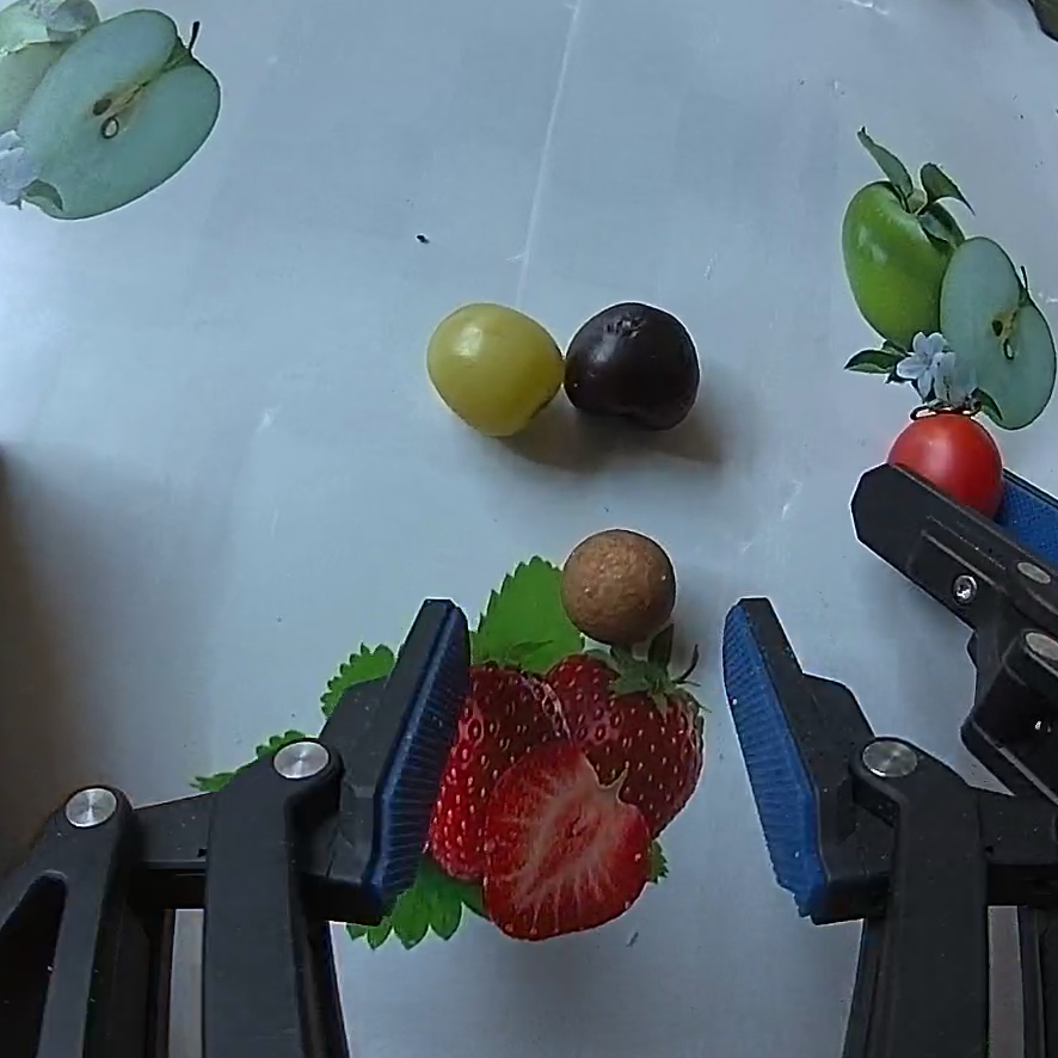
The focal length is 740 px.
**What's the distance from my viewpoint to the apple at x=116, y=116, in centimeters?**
14.1 cm.

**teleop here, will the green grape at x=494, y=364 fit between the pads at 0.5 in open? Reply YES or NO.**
NO.

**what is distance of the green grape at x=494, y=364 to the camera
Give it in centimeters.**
13.6 cm.

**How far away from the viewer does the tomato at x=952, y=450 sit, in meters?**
0.154 m.

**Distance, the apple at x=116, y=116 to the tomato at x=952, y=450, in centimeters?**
21.5 cm.

